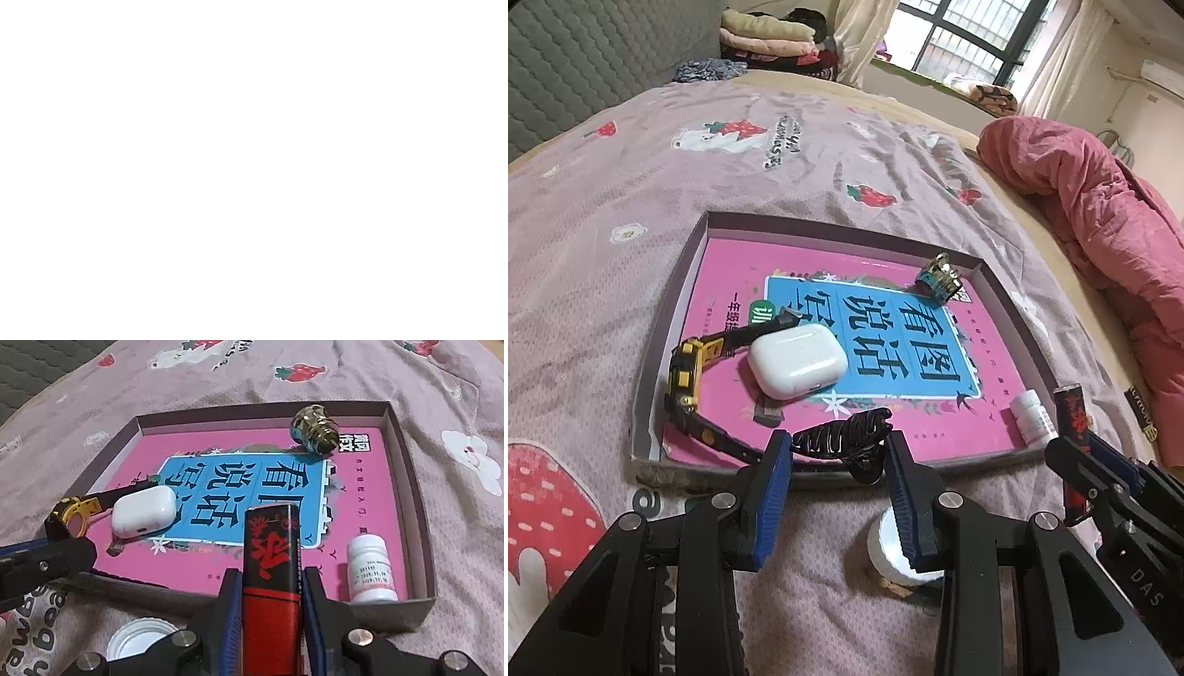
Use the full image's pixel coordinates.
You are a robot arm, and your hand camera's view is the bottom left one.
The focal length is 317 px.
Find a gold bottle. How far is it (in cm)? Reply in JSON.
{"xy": [315, 429], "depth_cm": 27.6}
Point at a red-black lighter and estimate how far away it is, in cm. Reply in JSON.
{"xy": [272, 585], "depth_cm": 11.2}
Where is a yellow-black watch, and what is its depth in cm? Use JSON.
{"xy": [73, 517], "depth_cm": 23.6}
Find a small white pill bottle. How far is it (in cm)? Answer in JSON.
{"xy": [373, 569], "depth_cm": 16.7}
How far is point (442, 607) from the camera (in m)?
0.173
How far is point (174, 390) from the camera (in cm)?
45.0
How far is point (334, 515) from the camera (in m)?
0.239
